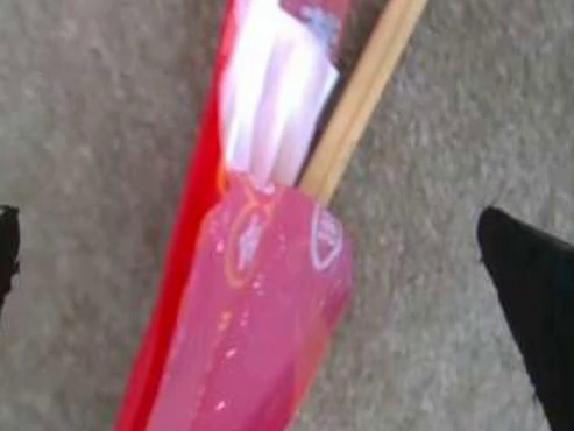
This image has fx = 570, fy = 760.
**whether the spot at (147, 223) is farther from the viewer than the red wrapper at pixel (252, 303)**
Yes

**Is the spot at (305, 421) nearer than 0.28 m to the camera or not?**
Yes

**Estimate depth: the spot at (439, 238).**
0.190 m

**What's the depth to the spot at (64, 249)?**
0.174 m

